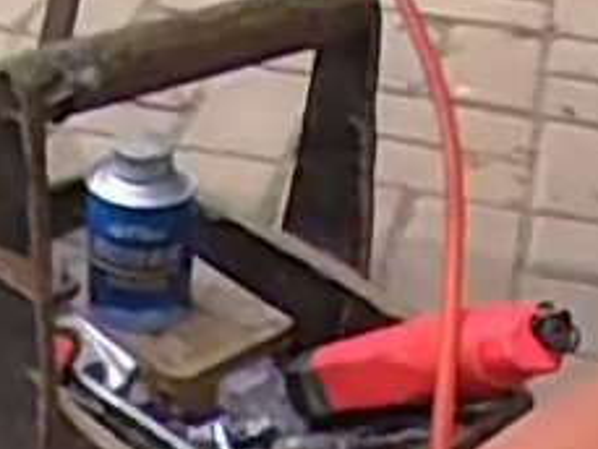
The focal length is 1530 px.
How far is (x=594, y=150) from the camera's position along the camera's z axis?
1303mm

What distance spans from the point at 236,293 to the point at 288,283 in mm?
42

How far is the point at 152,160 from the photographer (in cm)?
87.7

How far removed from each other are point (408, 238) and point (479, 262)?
56 millimetres

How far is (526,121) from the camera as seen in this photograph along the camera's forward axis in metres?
1.336

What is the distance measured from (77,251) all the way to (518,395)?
0.298m

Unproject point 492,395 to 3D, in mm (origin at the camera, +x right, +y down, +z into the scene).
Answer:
(101, 89, 792)

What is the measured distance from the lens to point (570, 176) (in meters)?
1.255

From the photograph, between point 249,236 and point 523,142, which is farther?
point 523,142

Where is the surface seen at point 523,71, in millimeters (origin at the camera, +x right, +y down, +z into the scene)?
(209, -142, 1429)

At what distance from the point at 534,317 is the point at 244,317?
0.221m

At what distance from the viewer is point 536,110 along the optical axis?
1362mm

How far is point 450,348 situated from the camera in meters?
0.772

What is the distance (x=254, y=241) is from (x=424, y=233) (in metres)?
0.246

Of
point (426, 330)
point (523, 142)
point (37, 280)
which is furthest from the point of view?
point (523, 142)

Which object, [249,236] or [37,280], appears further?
[249,236]

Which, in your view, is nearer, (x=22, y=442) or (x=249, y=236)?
(x=22, y=442)

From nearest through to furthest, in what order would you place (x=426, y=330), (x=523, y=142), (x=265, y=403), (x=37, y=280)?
(x=37, y=280)
(x=426, y=330)
(x=265, y=403)
(x=523, y=142)

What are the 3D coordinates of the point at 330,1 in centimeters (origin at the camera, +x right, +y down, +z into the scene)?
(1.6, -11.5, 79.5)

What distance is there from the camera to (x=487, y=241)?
1146 millimetres

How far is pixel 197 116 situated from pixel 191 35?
491 millimetres

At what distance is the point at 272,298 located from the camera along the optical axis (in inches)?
37.23

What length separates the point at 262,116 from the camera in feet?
4.083
